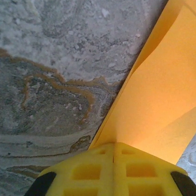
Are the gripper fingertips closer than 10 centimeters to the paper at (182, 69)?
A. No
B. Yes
B. Yes
